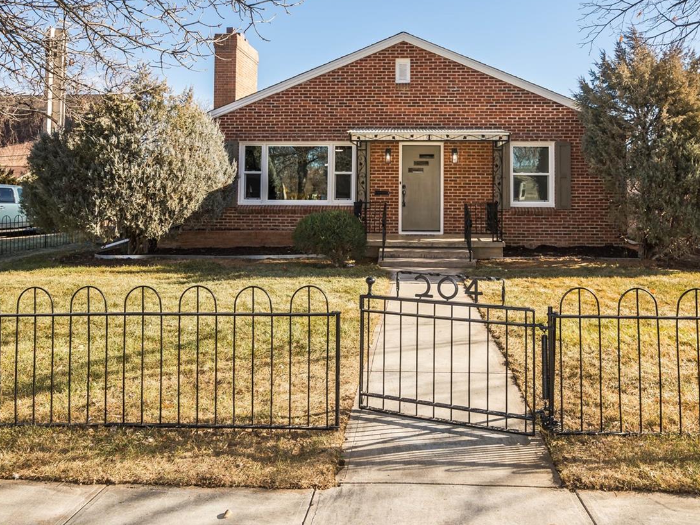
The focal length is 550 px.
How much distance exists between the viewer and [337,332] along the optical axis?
3.94 metres

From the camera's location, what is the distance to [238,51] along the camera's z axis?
15401 millimetres

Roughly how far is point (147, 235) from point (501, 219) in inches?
313

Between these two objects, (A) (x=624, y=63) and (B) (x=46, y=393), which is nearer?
(B) (x=46, y=393)

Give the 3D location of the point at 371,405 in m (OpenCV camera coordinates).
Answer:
(0.18, 1.15, 4.54)

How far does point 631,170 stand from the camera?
10.4 m

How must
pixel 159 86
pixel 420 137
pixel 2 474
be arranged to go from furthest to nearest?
pixel 420 137 → pixel 159 86 → pixel 2 474

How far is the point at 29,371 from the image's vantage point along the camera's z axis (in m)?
5.55

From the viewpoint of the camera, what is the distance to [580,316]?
3.88 metres

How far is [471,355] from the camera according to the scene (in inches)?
221

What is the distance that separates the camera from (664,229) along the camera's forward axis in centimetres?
1017

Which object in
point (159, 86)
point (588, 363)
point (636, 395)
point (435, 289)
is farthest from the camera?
point (159, 86)

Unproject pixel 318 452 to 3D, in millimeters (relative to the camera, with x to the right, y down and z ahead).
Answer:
(-191, 1226, 3723)

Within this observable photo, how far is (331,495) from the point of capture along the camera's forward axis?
3.22 meters

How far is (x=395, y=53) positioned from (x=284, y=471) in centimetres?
1216

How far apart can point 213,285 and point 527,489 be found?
6.99 m

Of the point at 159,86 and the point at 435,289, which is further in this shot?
the point at 159,86

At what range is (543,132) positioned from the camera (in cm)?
1319

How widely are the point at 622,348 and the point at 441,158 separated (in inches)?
343

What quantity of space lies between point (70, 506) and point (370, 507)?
1.63 meters

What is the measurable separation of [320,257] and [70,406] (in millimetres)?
8487

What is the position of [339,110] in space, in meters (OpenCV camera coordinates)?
(-0.25, -3.85, 13.87)
